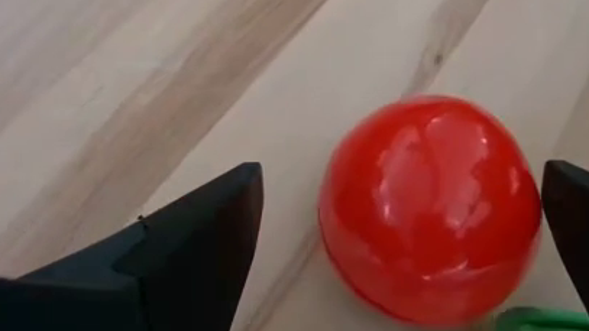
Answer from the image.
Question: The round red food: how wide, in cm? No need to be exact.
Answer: 5 centimeters

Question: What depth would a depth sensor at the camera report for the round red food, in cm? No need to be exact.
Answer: 9 centimeters

